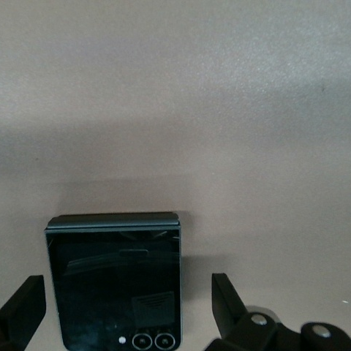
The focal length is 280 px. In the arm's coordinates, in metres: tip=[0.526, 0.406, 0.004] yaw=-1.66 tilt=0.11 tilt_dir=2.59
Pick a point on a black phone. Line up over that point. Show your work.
Black phone: at (112, 285)
Where the gripper would land: (128, 279)
Error right in the image ≈ -0.007 m
Error up in the image ≈ 0.005 m, after correcting for the viewing angle (in raw pixels, the point is below the landing spot)
Image right, in the arm's axes = (cos(yaw), sin(yaw)) = (cos(-1.66), sin(-1.66)) = (-0.089, -0.996)
Image up, in the arm's axes = (-sin(yaw), cos(yaw)) = (0.996, -0.089)
Move = error right · image right + error up · image up = -0.007 · (-0.089, -0.996) + 0.005 · (0.996, -0.089) = (0.006, 0.007) m
Goal = tip + move = (0.526, 0.406) + (0.006, 0.007) = (0.532, 0.413) m
Length of the move = √(0.006² + 0.007²) = 0.009 m
Lined up before moving (within 0.02 m)? 0.009 < 0.02, so yes
